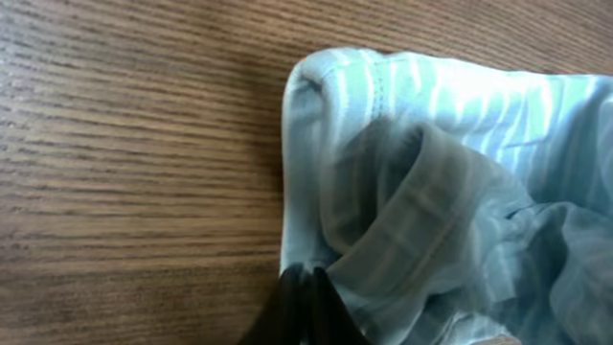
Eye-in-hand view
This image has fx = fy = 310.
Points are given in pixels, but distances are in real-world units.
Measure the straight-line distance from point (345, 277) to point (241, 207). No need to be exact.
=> Looks like 4cm.
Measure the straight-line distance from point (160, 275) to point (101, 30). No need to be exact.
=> Looks like 6cm.
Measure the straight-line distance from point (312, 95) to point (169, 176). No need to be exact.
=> Looks like 5cm.
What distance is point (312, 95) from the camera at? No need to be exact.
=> 9cm from the camera.
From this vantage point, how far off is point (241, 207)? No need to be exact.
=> It's 9cm away.
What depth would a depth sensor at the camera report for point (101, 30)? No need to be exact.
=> Depth: 7cm.
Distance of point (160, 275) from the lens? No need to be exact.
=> Somewhere near 9cm.
